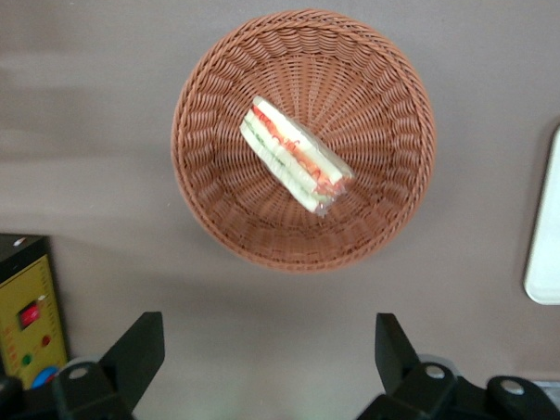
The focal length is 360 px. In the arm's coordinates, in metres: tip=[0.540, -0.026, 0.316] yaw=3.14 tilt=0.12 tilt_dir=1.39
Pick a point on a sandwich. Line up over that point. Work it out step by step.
Sandwich: pixel (294, 155)
Spot straight below the gripper: (293, 174)
Offset right in the image ~ 0.005 m
Offset up in the image ~ 0.041 m
Image right, in the arm's axes = (cos(yaw), sin(yaw)) = (cos(3.14), sin(3.14)) = (-1.000, 0.002)
Image up, in the arm's axes = (-sin(yaw), cos(yaw)) = (-0.002, -1.000)
Move = offset right * image right + offset up * image up = 0.005 * (-1.000, 0.002) + 0.041 * (-0.002, -1.000) = (-0.005, -0.041) m
Target = tip + move = (0.540, -0.026) + (-0.005, -0.041) = (0.535, -0.067) m
Length of the move = sqrt((-0.005)**2 + (-0.041)**2) = 0.041 m
Already lined up (within 0.02 m)? 0.041 >= 0.02, so no
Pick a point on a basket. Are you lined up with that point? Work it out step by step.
Basket: pixel (388, 96)
Spot straight below the gripper: (293, 174)
Offset right in the image ~ 0.112 m
Offset up in the image ~ 0.095 m
Image right, in the arm's axes = (cos(yaw), sin(yaw)) = (cos(3.14), sin(3.14)) = (-1.000, 0.002)
Image up, in the arm's axes = (-sin(yaw), cos(yaw)) = (-0.002, -1.000)
Move = offset right * image right + offset up * image up = 0.112 * (-1.000, 0.002) + 0.095 * (-0.002, -1.000) = (-0.112, -0.095) m
Target = tip + move = (0.540, -0.026) + (-0.112, -0.095) = (0.428, -0.121) m
Length of the move = sqrt((-0.112)**2 + (-0.095)**2) = 0.147 m
Lined up (within 0.02 m)? 0.147 >= 0.02, so no
